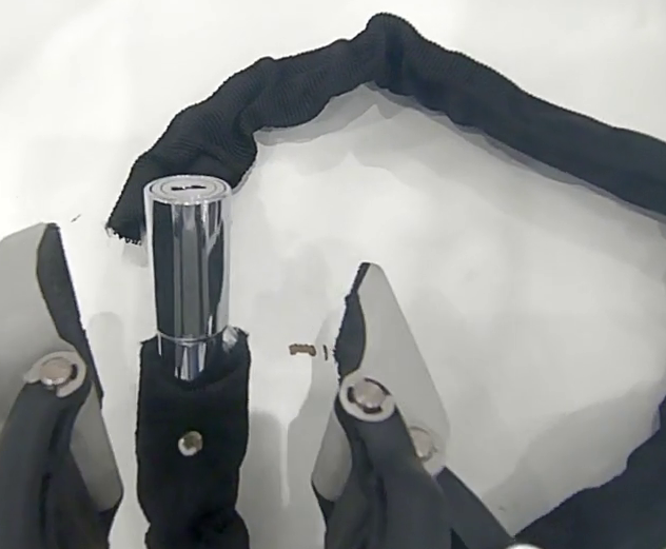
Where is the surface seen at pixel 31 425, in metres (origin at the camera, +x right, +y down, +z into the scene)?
(-0.048, 0.024, 0.072)

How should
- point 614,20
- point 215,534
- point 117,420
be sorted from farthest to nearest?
point 614,20 > point 117,420 > point 215,534

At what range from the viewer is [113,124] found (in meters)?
0.178

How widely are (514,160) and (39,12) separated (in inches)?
7.85

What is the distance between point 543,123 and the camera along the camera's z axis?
18.0 centimetres

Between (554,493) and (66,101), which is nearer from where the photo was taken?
(554,493)

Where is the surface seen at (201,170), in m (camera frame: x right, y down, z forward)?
(-0.043, -0.035, 0.165)

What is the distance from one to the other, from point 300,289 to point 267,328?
1.7 centimetres

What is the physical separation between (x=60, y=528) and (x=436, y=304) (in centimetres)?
12.8

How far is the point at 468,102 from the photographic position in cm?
18.2

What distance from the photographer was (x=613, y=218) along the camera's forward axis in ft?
0.616

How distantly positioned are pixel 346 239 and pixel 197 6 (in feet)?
0.394

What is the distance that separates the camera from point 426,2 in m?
0.214

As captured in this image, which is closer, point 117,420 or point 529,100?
point 117,420

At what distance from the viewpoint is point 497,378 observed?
6.41 inches

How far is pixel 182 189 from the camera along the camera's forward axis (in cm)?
10.1

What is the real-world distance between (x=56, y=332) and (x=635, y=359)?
16.5 centimetres

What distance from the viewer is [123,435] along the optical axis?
0.462 feet

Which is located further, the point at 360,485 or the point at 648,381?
the point at 648,381

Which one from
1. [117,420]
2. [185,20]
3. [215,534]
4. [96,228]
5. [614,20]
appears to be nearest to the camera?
[215,534]

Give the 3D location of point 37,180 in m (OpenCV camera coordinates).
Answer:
(-0.106, -0.035, 0.166)

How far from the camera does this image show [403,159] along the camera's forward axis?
186 mm

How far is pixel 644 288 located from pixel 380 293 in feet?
0.340
